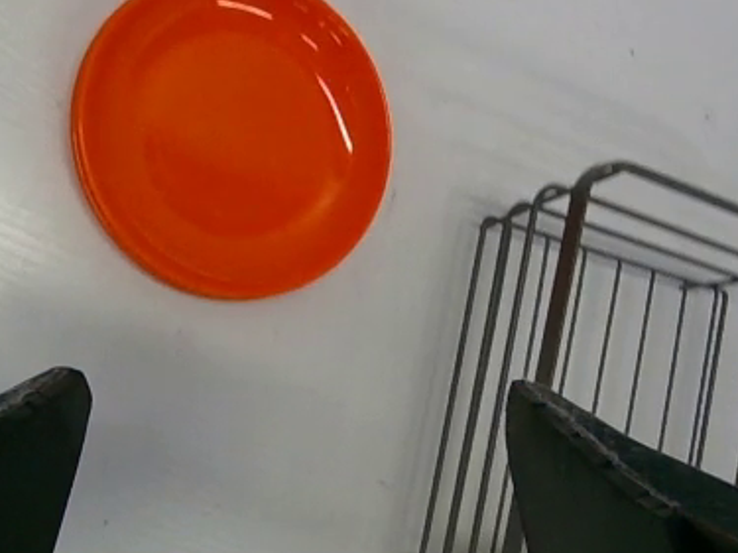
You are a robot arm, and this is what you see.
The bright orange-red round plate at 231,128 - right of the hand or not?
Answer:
no
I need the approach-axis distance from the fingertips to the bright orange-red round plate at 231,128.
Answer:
21.5 centimetres.
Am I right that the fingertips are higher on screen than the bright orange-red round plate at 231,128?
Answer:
No.
